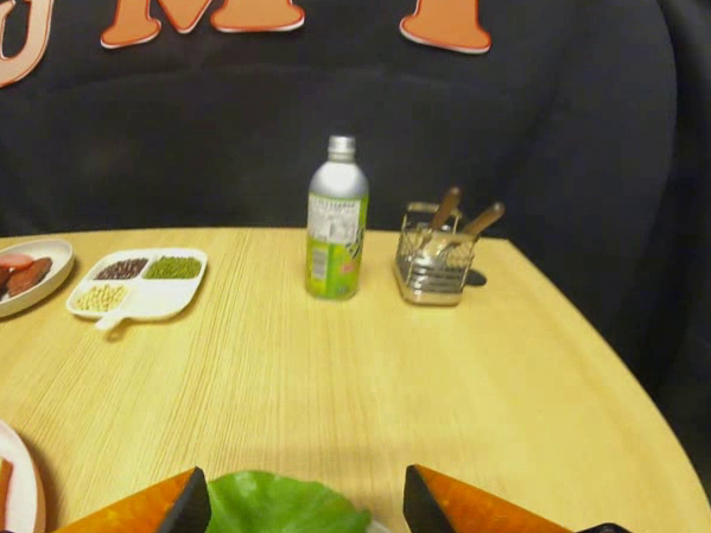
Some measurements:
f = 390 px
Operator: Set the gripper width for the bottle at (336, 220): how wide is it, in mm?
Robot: 60 millimetres
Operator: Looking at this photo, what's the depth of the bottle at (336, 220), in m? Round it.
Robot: 0.37 metres
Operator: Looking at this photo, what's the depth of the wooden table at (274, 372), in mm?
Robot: 336 millimetres
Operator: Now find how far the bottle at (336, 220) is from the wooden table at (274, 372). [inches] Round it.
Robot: 7 inches
